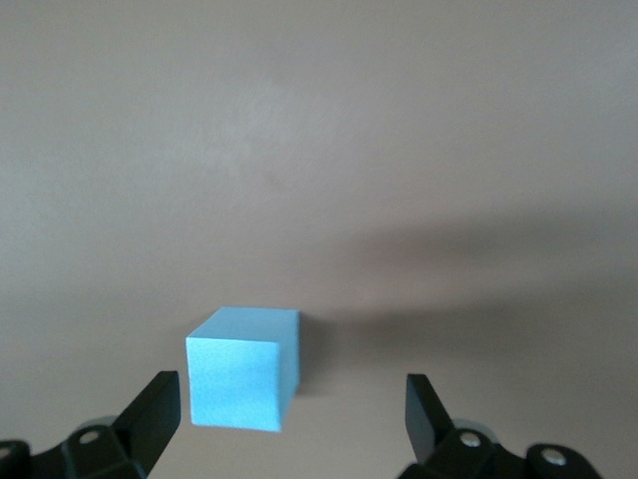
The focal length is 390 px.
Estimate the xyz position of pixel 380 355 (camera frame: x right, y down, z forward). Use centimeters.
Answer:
(4.4, 8.6, 29.0)

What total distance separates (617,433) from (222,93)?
37.5 centimetres

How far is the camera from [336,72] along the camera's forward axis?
0.264 m

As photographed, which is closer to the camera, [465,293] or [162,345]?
[465,293]

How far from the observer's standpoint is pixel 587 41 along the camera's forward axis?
0.242 meters

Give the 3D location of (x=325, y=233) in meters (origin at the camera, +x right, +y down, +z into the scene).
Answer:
(0.003, -0.006, 0.281)

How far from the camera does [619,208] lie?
0.254m

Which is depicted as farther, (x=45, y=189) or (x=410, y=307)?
(x=45, y=189)

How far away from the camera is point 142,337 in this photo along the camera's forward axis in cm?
31.2

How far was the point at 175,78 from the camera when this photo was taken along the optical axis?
0.278 meters

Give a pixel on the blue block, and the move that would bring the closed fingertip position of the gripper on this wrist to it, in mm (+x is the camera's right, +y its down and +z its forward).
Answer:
(241, 369), offset (-36, 15, 60)

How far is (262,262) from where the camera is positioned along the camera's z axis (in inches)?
11.42

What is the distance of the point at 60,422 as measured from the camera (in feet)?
1.090

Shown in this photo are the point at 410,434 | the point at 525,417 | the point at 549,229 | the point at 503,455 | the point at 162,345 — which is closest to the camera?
the point at 503,455

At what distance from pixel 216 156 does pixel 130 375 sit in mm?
195

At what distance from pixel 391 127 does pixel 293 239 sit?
10.5cm

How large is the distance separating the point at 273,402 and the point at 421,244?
143 mm

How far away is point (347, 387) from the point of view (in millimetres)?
297
